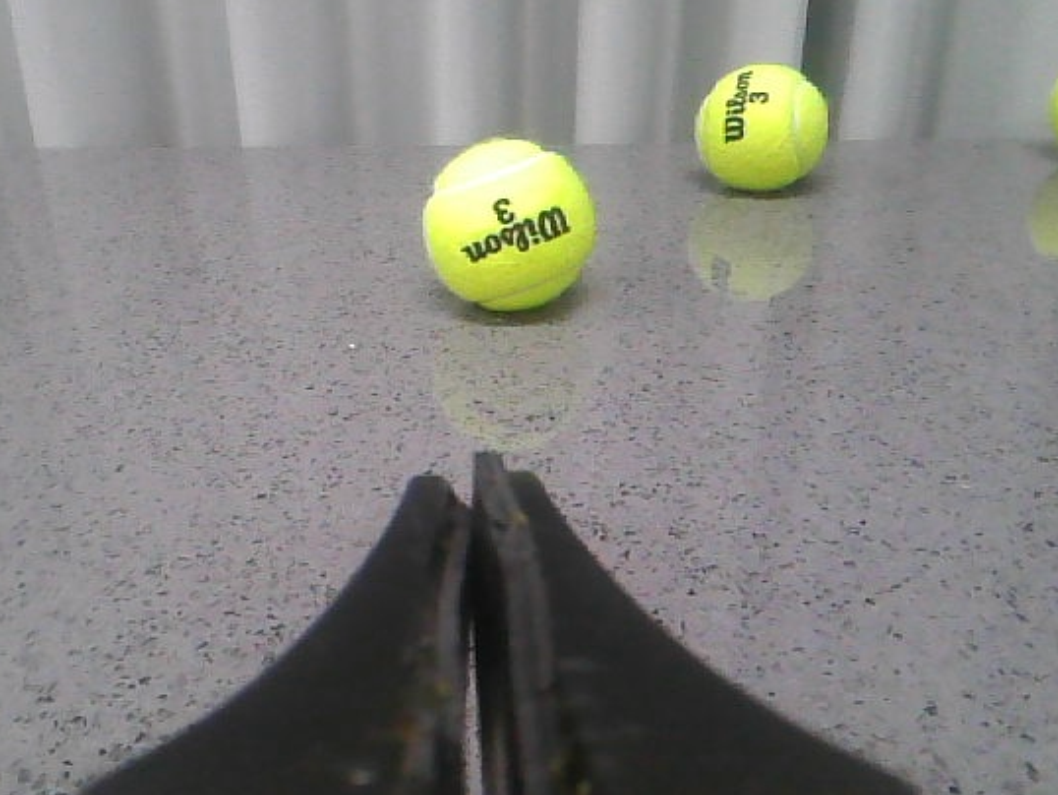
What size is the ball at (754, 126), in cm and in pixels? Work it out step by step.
Real size ≈ 6.6 cm
Edges: (695, 126), (826, 126)
Size in pixels = 826 − 695 = 131 px
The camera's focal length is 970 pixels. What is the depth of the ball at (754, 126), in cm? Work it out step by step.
Distance = focal length × real size / size in pixels = 970 × 6.6 / 131 = 48.9 cm
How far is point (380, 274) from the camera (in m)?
0.430
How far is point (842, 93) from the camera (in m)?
0.636
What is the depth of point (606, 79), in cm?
63.0
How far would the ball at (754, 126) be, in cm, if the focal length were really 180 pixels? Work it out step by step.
Distance = focal length × real size / size in pixels = 180 × 6.6 / 131 = 9.1 cm
